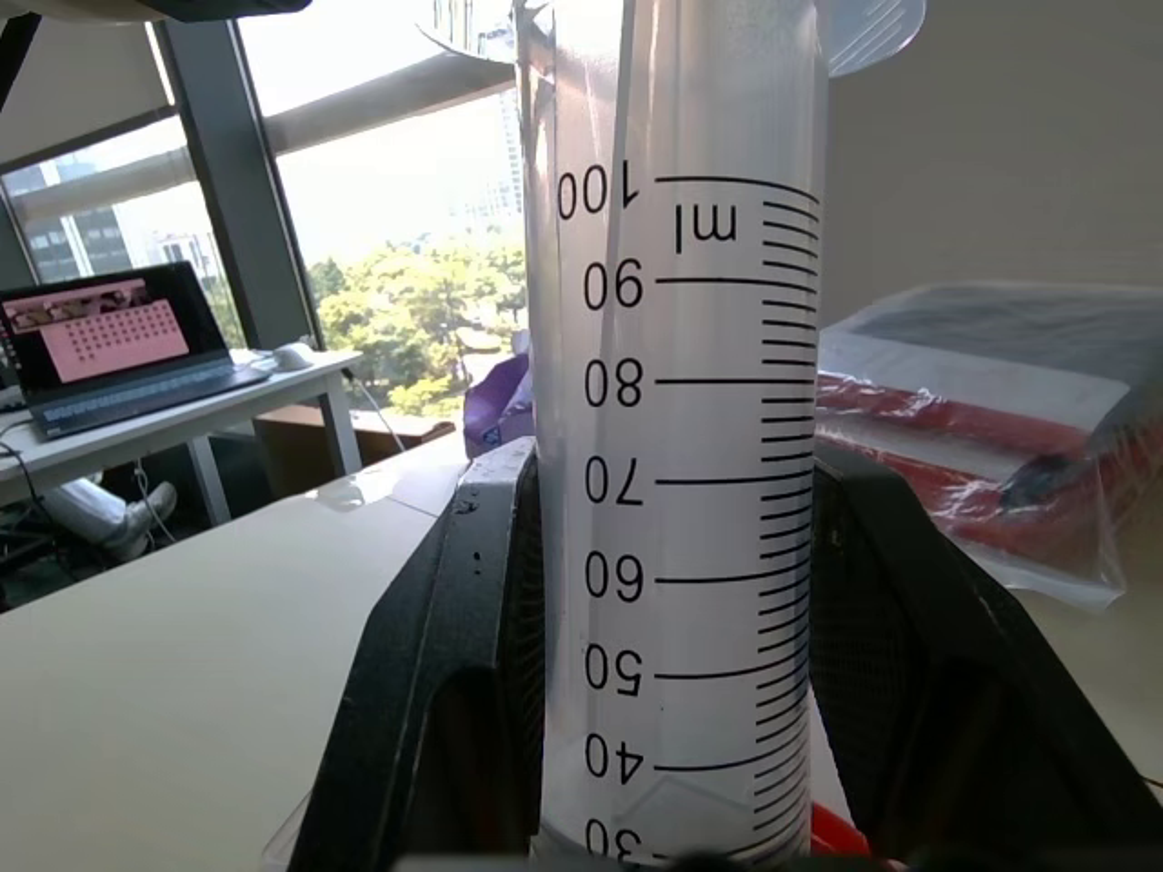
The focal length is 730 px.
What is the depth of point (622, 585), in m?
0.07
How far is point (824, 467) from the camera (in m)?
0.08
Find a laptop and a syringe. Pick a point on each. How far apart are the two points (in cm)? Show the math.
Laptop: pixel (128, 347), depth ≈ 115.3 cm
Syringe: pixel (682, 456), depth ≈ 7.0 cm
Gap in the image plane ≈ 73.0 cm
Depth gap = 115.3 - 7.0 = 108.3 cm
Distance = √(gap in the image plane² + depth gap²) = √(73.0² + 108.3²) = 130.6 cm
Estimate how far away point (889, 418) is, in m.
0.36
